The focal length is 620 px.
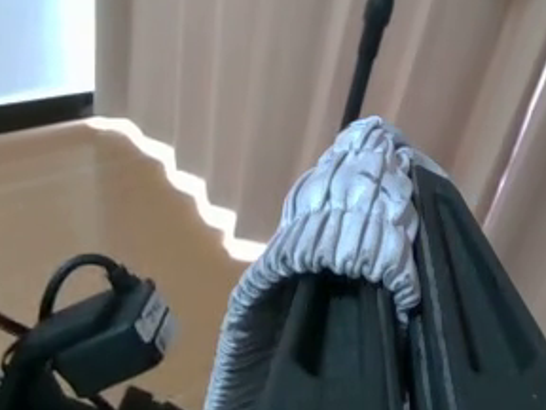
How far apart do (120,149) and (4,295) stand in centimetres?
57.1

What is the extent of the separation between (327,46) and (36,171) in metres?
0.94

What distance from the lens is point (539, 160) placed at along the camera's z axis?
2.853 feet

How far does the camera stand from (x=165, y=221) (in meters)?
1.57

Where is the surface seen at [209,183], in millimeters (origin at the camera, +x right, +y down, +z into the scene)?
(-147, -52, 1530)

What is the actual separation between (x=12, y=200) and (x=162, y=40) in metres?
0.54

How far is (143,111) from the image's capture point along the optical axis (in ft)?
5.22

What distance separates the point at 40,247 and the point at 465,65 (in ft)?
3.37

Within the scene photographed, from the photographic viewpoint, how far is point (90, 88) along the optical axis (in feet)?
6.04

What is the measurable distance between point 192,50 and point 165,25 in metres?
0.10

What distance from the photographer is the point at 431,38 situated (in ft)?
3.07

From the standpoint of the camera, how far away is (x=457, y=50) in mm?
902

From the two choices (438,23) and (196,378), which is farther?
(196,378)

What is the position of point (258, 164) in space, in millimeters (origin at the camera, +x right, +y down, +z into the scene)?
(-25, -86, 1330)

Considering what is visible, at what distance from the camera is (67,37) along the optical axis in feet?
6.13

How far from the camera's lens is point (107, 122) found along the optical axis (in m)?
1.75

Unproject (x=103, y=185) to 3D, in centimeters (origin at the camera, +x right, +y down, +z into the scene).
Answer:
(-43.1, -5.0, 165.7)

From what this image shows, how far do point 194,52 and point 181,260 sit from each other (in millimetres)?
472

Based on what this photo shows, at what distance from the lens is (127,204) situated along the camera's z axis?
1609 mm
